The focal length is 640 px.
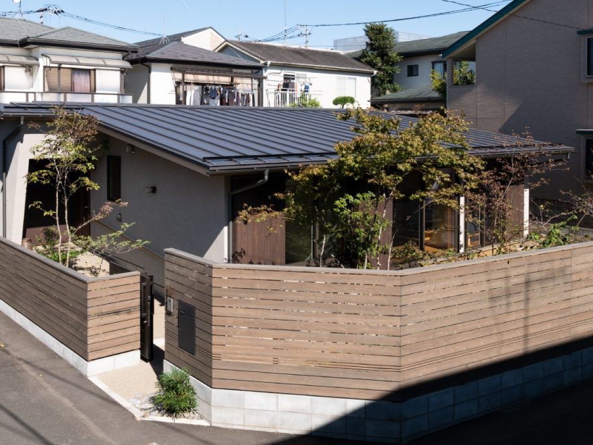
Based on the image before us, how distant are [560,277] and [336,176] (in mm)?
3781

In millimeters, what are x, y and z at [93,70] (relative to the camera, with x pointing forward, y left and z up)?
(30234, 9575, 7162)

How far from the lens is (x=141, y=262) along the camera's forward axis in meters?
13.6

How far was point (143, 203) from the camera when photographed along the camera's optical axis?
13.3m

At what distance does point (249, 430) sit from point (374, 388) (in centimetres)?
162

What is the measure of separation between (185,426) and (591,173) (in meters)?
17.4

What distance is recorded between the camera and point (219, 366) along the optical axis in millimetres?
7799

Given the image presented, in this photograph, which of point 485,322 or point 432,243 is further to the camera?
point 432,243

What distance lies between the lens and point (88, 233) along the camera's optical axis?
54.8ft

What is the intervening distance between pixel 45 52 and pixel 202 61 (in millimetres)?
7233

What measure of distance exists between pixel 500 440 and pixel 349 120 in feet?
35.0

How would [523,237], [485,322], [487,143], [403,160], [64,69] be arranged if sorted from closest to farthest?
[485,322]
[403,160]
[523,237]
[487,143]
[64,69]

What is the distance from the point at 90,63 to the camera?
30.0 metres

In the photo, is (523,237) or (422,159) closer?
(422,159)

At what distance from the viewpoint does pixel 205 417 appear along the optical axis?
8.01 m

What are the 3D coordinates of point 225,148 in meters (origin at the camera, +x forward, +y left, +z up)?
(11.12, 1.23, 1.28)

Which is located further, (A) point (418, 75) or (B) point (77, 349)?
(A) point (418, 75)

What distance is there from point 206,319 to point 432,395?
291cm

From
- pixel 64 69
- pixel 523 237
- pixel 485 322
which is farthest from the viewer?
pixel 64 69

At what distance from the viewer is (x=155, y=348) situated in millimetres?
10495

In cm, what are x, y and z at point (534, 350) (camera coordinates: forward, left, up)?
(870, -326, -175)

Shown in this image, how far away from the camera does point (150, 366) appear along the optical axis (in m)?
9.65

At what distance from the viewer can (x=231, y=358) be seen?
25.5 feet
